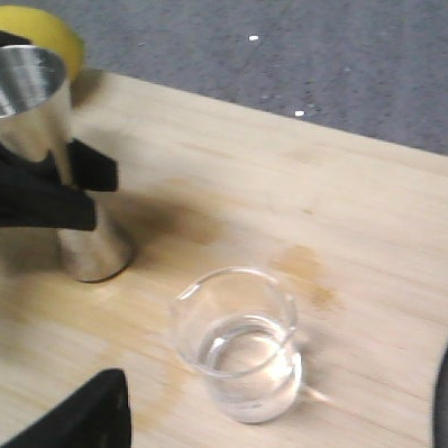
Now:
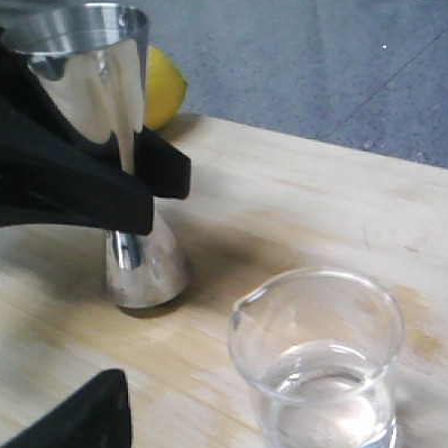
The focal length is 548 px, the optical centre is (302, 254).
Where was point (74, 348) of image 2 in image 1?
[37, 324]
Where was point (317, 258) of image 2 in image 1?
[231, 224]
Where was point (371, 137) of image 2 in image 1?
[267, 87]
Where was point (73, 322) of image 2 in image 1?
[30, 300]
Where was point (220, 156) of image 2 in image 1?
[131, 120]
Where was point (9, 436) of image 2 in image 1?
[2, 403]
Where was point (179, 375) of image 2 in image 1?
[131, 339]
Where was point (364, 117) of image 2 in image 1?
[260, 63]
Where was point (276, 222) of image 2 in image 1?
[193, 191]
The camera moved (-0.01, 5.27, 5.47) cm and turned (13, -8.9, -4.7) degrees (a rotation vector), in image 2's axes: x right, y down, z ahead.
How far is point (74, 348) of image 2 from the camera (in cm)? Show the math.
Match in image 1: (37, 324)
Lens distortion: small
Without the rotation = (37, 324) rotated by (-13, 8.9, 4.7) degrees = (116, 429)
Shift in y = 429 - 348 = 81 px
Pixels from centre = 429 - 254 = 175 px
Depth = (focal length · move down - pixels from centre · move ahead) / shift = (548 · 5.27 - 175 · 5.47) / 81 = (2887.96 - 957.25) / 81 = 1930.71 / 81 = 23.8 cm
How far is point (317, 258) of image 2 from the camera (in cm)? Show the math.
Match in image 1: (231, 224)
Lens distortion: small
Without the rotation = (231, 224) rotated by (-13, 8.9, 4.7) degrees = (314, 347)
Shift in y = 347 - 258 = 89 px
Pixels from centre = 347 - 254 = 93 px
Depth = (focal length · move down - pixels from centre · move ahead) / shift = (548 · 5.27 - 93 · 5.47) / 89 = (2887.96 - 508.71) / 89 = 2379.25 / 89 = 26.7 cm
